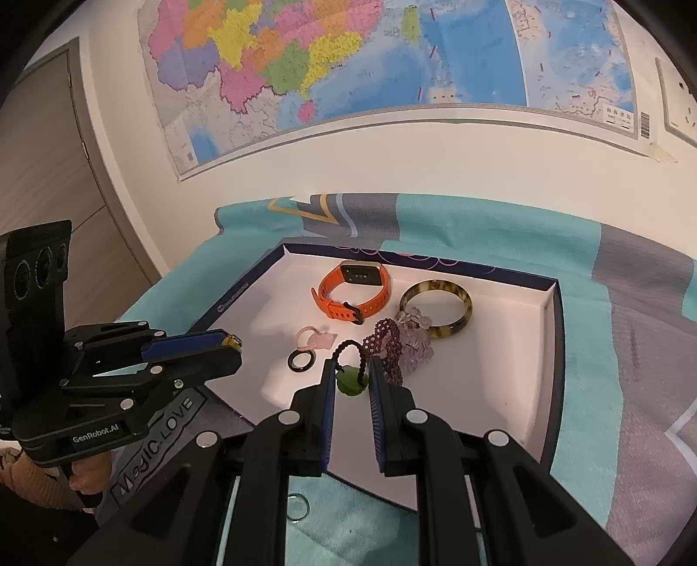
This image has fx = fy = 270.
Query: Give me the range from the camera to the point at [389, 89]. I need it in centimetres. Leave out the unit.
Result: 23.2
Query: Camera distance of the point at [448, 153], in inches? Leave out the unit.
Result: 10.0
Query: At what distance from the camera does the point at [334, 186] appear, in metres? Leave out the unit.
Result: 0.369
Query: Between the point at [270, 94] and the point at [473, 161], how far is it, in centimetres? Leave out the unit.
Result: 30.4
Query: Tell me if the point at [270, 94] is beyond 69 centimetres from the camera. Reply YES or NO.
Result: NO
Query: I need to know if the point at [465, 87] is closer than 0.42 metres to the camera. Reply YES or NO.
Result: YES
